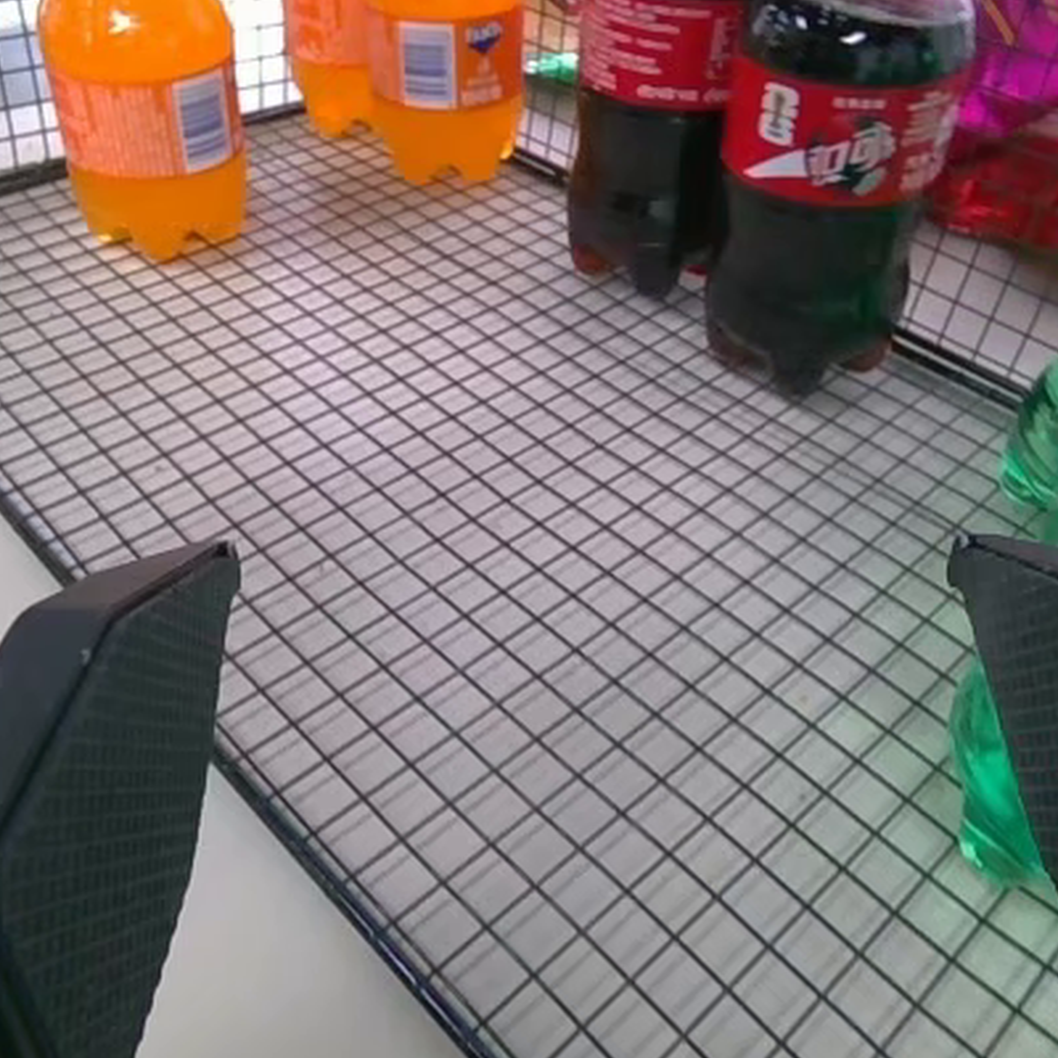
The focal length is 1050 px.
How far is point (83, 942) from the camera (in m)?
0.07
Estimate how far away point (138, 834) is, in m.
0.07
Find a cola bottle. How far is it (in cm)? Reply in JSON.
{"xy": [860, 27], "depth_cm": 26.1}
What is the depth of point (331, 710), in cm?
23.8
